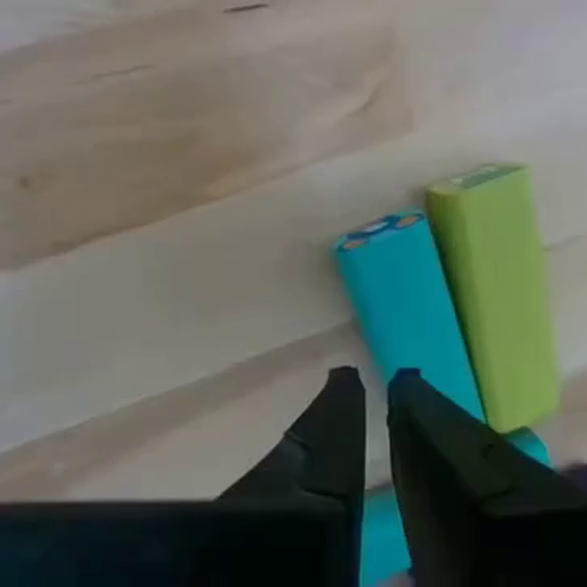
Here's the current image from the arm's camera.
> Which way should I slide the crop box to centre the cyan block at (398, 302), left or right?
right
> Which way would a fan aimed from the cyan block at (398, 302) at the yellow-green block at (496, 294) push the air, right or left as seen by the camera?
right
